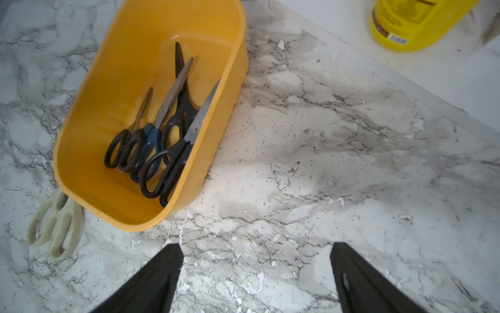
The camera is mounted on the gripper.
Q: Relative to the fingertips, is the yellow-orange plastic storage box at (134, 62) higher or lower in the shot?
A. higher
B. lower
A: A
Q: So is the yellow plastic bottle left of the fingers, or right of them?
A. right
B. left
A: A
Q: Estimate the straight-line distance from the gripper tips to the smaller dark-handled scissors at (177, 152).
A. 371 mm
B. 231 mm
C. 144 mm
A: C
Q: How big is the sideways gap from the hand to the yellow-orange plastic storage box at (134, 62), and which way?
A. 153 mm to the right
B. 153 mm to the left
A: B
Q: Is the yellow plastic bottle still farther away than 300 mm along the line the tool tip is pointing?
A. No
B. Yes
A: A
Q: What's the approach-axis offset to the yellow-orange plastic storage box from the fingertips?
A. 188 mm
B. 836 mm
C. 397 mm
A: A
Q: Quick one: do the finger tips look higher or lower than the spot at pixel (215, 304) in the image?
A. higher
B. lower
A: A
